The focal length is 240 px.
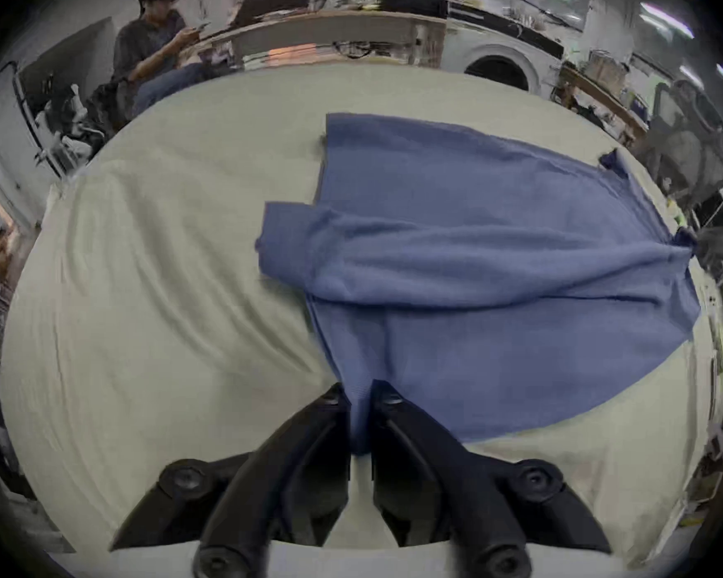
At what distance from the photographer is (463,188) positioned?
0.512 ft

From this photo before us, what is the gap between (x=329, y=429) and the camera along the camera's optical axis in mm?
73

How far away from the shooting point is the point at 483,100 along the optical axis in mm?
297

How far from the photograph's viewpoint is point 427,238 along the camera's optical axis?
0.420ft

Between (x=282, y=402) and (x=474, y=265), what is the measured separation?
4.75 inches

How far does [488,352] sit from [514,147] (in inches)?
8.43

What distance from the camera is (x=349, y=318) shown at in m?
0.115

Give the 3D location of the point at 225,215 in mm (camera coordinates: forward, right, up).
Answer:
(146, -98, 52)

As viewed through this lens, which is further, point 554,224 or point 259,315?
point 554,224

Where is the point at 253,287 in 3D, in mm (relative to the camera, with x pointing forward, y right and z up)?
(122, -60, 1)

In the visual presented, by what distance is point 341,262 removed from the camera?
0.120 meters

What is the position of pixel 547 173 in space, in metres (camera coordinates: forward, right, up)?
(0.177, 0.196, 0.118)

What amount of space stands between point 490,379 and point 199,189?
0.251 meters

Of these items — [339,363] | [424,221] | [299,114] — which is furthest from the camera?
[299,114]

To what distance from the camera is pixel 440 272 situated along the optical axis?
12.1 cm

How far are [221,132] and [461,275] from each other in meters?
0.302

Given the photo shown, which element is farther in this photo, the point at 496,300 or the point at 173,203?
the point at 173,203

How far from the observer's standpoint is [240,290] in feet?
0.397

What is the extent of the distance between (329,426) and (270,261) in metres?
0.084

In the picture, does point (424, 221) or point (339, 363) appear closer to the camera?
point (339, 363)

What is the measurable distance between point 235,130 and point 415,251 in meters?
0.257

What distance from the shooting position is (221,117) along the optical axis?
237 mm

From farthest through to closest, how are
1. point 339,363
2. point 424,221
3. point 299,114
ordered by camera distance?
point 299,114, point 424,221, point 339,363
